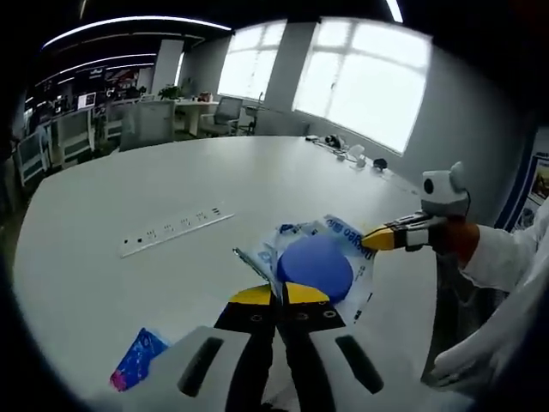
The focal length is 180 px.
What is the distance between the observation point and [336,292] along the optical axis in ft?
0.451

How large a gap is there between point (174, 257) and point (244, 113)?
3.098 metres

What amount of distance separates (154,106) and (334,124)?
6.859ft

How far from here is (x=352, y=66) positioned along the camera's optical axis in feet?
5.724

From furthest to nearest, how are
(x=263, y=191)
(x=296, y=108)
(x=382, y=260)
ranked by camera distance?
(x=296, y=108), (x=263, y=191), (x=382, y=260)

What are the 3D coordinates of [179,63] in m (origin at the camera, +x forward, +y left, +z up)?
(3.456, 2.932, 4.091)

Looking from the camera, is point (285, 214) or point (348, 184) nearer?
point (285, 214)

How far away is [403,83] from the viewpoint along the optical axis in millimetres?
1415

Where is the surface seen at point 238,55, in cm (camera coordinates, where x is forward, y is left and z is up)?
(292.7, 93.5, 330.1)

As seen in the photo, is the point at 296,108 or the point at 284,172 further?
the point at 296,108

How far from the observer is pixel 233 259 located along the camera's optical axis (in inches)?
12.47

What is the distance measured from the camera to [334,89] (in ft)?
6.702

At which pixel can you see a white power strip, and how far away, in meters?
(176, 230), 0.331 meters

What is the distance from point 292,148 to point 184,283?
987mm

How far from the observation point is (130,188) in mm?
387

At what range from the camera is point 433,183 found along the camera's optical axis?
189 mm

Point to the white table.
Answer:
(154, 184)

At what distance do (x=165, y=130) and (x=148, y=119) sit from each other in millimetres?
177

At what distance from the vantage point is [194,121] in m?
2.962
